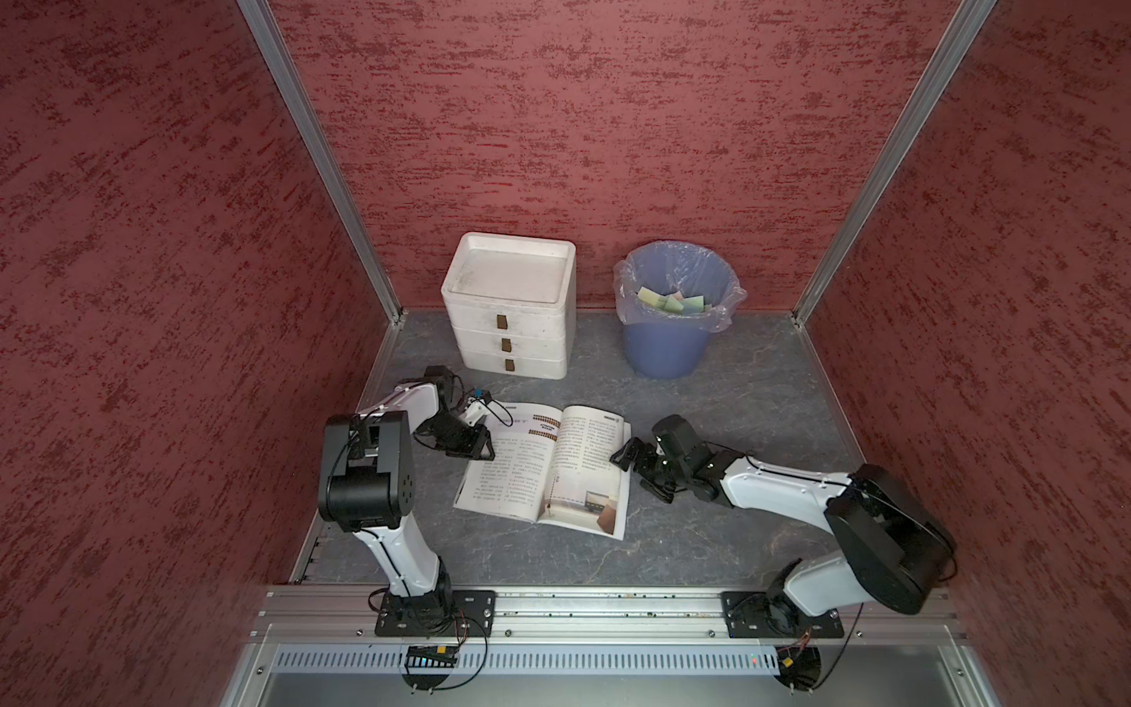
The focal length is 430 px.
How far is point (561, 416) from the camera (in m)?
0.991
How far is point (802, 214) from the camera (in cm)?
102.6
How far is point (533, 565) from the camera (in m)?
0.806
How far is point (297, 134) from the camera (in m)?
0.849
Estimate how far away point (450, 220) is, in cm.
104.4
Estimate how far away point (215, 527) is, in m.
0.657
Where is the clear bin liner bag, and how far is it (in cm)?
(658, 267), 100.6 cm
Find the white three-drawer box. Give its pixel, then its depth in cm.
(511, 302), 90.4 cm
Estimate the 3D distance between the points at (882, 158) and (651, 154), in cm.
49.0
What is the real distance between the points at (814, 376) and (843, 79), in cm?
66.0
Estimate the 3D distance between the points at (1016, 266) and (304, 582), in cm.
133.5
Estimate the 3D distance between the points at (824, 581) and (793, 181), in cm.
80.9
